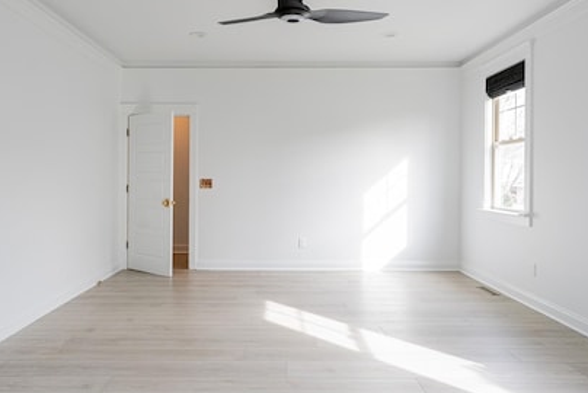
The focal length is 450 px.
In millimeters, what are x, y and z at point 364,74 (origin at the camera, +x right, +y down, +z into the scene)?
(899, -1546, 5829)

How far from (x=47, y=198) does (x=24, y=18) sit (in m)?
1.46

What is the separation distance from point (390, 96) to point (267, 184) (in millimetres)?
1934

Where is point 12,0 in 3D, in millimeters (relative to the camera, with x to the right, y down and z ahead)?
(-2106, -1461, 3402)

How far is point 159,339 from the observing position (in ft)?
10.8

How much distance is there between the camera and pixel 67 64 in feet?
14.2

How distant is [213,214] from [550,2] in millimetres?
4188

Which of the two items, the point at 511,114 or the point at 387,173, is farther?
the point at 387,173

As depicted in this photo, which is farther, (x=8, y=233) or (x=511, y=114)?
(x=511, y=114)

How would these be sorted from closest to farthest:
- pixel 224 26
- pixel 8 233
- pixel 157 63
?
1. pixel 8 233
2. pixel 224 26
3. pixel 157 63

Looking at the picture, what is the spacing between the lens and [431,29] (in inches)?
177

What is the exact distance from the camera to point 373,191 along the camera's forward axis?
5.83m

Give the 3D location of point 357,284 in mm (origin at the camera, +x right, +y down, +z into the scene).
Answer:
(714, 998, 5112)

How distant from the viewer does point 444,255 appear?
5.87 meters

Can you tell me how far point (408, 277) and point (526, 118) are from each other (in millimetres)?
2212

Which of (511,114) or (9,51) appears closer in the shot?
(9,51)

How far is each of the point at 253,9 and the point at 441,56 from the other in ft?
8.47

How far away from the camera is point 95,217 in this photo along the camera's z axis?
498 centimetres

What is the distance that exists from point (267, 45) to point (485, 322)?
3.51 metres

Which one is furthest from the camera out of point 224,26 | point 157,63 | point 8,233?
point 157,63

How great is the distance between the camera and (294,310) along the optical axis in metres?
4.05

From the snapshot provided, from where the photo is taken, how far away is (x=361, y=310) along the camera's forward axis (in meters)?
4.07

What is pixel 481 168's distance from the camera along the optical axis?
5.29 meters
